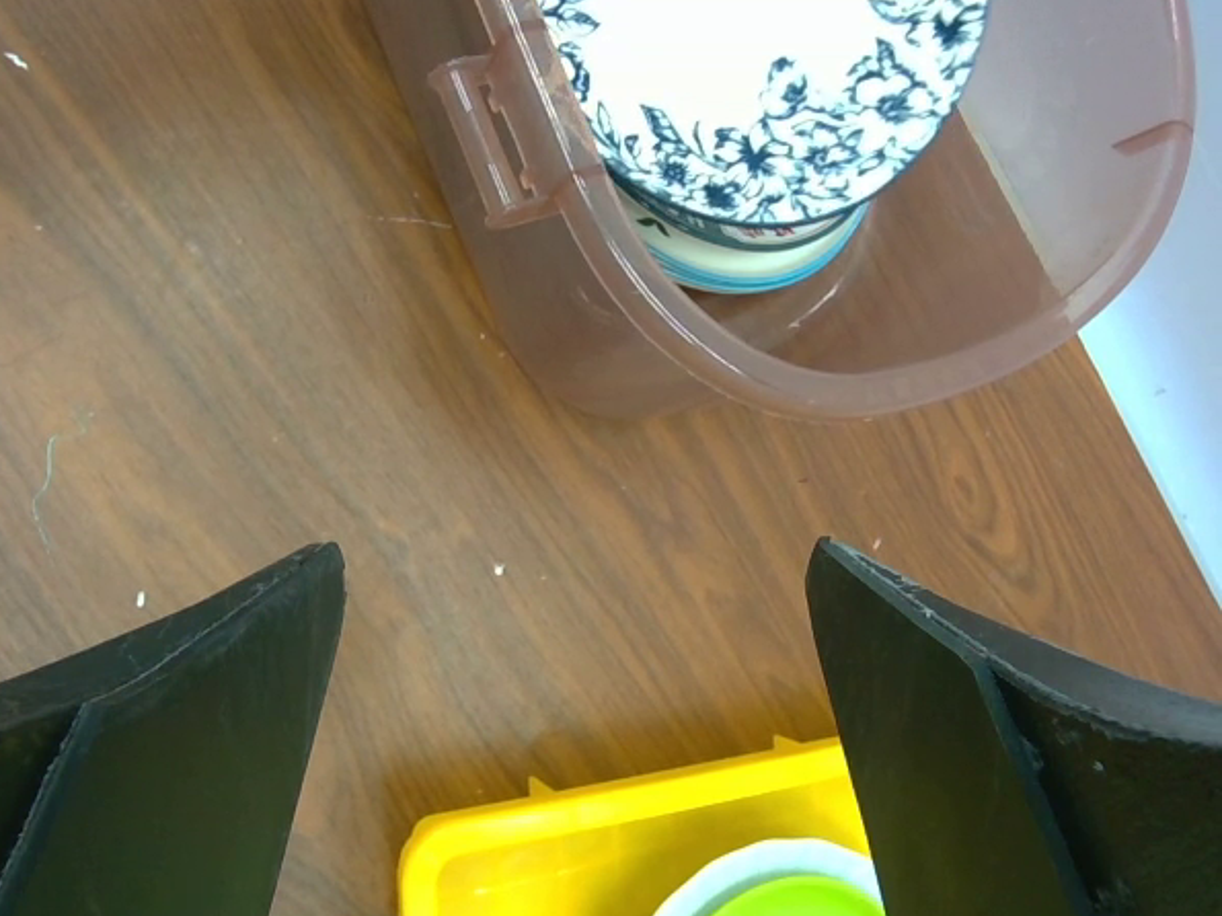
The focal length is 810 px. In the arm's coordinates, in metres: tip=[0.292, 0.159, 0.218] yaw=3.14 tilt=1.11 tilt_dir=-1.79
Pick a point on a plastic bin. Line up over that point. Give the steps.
Plastic bin: pixel (1042, 194)
Where the gripper would land: (383, 592)
Gap right in the picture ≈ 0.280 m
Gap up in the picture ≈ 0.185 m
Picture right, in the arm's axes = (cos(yaw), sin(yaw)) = (cos(3.14), sin(3.14)) = (-1.000, 0.002)
Picture up, in the arm's axes = (-sin(yaw), cos(yaw)) = (-0.002, -1.000)
Move = gap right × picture right + gap up × picture up = 0.280 × (-1.000, 0.002) + 0.185 × (-0.002, -1.000) = (-0.280, -0.184) m
Target = tip + move = (0.292, 0.159) + (-0.280, -0.184) = (0.012, -0.025) m
Distance to move = √((-0.280)² + (-0.184)²) = 0.335 m
Already lined up (within 0.02 m)? 0.335 ≥ 0.02, so no
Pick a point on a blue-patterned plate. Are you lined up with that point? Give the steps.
Blue-patterned plate: pixel (758, 91)
Where the gripper would land: (383, 592)
Gap right in the picture ≈ 0.115 m
Gap up in the picture ≈ 0.189 m
Picture right, in the arm's axes = (cos(yaw), sin(yaw)) = (cos(3.14), sin(3.14)) = (-1.000, 0.002)
Picture up, in the arm's axes = (-sin(yaw), cos(yaw)) = (-0.002, -1.000)
Move = gap right × picture right + gap up × picture up = 0.115 × (-1.000, 0.002) + 0.189 × (-0.002, -1.000) = (-0.115, -0.189) m
Target = tip + move = (0.292, 0.159) + (-0.115, -0.189) = (0.177, -0.030) m
Distance to move = √((-0.115)² + (-0.189)²) = 0.221 m
Lined up (within 0.02 m)? 0.221 ≥ 0.02, so no
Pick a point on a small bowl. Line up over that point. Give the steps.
Small bowl: pixel (703, 265)
Where the gripper would land: (383, 592)
Gap right in the picture ≈ 0.132 m
Gap up in the picture ≈ 0.149 m
Picture right, in the arm's axes = (cos(yaw), sin(yaw)) = (cos(3.14), sin(3.14)) = (-1.000, 0.002)
Picture up, in the arm's axes = (-sin(yaw), cos(yaw)) = (-0.002, -1.000)
Move = gap right × picture right + gap up × picture up = 0.132 × (-1.000, 0.002) + 0.149 × (-0.002, -1.000) = (-0.132, -0.149) m
Target = tip + move = (0.292, 0.159) + (-0.132, -0.149) = (0.160, 0.010) m
Distance to move = √((-0.132)² + (-0.149)²) = 0.199 m
Already lined up (within 0.02 m)? 0.199 ≥ 0.02, so no
